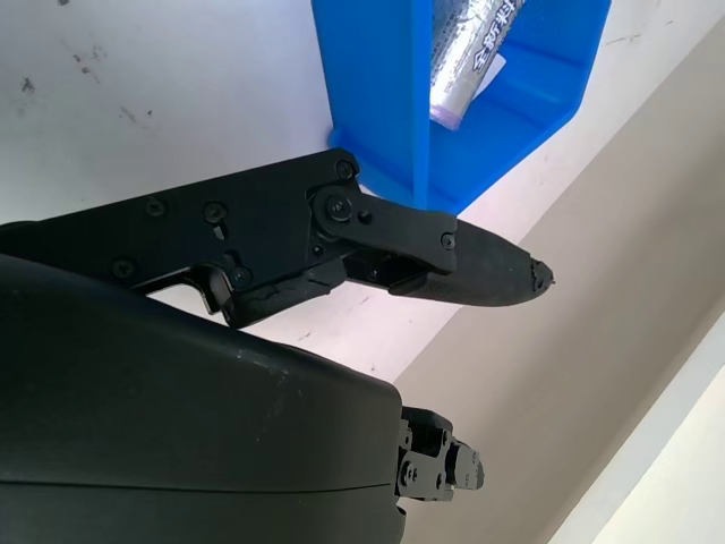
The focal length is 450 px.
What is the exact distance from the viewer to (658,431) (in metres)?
0.43

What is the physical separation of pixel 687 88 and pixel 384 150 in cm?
55.4

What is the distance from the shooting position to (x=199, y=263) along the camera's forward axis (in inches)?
2.88

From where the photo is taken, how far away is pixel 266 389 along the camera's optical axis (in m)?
0.07

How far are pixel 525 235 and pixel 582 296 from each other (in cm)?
10.1

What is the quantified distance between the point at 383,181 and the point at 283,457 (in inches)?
7.67

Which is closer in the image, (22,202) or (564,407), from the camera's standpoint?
(22,202)

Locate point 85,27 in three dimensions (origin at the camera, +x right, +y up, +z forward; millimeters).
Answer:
(-96, 82, 147)

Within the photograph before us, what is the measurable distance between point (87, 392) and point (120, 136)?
158 millimetres

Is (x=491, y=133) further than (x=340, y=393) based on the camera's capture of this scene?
Yes

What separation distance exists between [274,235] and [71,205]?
0.14 m

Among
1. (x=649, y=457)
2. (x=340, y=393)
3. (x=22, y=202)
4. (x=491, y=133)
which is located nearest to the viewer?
(x=340, y=393)

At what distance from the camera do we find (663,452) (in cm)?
42.9

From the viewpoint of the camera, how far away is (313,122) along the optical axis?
24.2 cm

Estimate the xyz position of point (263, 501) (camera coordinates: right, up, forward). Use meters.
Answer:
(-0.016, -0.034, 0.065)

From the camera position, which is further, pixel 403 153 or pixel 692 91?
pixel 692 91

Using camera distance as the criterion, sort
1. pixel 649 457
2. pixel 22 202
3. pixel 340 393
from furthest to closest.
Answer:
pixel 649 457 > pixel 22 202 > pixel 340 393

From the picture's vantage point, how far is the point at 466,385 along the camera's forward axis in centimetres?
54.0

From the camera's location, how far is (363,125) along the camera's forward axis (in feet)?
0.75

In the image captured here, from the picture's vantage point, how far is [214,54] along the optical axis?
18.2 centimetres

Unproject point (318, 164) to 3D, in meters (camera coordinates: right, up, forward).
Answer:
(-0.010, 0.021, 0.086)

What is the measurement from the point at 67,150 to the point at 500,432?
1.629 ft

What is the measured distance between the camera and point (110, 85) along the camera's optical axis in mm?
162
